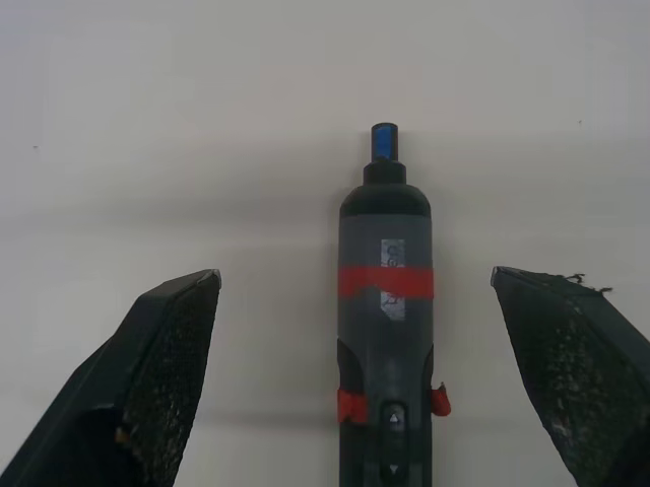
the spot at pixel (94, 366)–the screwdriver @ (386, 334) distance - 3.4 in
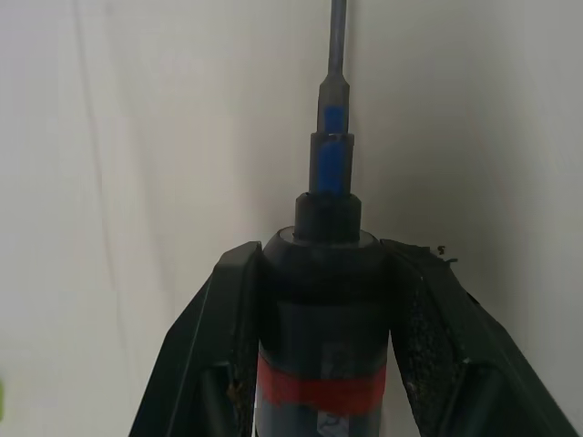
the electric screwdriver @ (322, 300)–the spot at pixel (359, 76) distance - 2.4 in
